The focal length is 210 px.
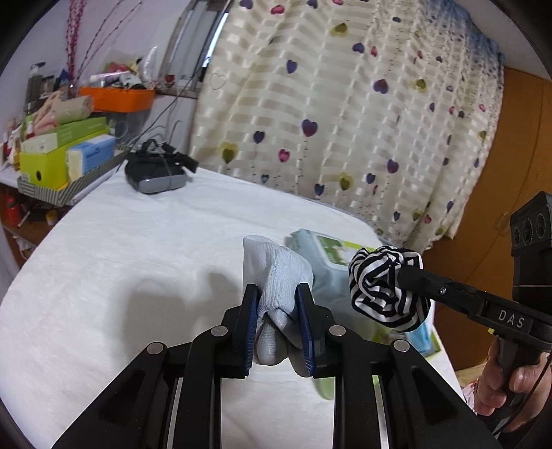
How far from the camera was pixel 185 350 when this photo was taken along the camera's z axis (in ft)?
0.230

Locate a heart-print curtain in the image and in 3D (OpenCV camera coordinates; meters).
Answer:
(345, 121), at (0.243, -0.396, 0.639)

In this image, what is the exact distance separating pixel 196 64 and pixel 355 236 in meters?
0.858

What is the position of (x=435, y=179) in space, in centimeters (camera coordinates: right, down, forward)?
(79.5, -27.3, 81.3)

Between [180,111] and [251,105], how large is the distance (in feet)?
0.932

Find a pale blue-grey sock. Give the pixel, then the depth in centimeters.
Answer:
[276, 273], 10.9 centimeters

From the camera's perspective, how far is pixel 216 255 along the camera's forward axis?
0.322 m

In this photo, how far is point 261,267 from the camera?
117mm

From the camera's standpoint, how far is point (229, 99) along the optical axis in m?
0.543

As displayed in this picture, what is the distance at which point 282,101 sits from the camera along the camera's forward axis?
1.983 feet

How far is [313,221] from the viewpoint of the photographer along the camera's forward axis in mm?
538

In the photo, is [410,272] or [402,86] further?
[402,86]

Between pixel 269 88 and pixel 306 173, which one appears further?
pixel 306 173

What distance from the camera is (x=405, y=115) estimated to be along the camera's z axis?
0.678 metres

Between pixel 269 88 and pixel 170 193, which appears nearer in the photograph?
pixel 170 193

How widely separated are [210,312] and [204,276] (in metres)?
0.059

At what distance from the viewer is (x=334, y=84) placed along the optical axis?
573 millimetres

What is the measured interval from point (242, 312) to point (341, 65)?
79.0 centimetres

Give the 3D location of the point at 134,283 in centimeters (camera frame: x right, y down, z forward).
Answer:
(-18.0, 6.2, 22.4)

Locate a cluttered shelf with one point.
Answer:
[61,151]
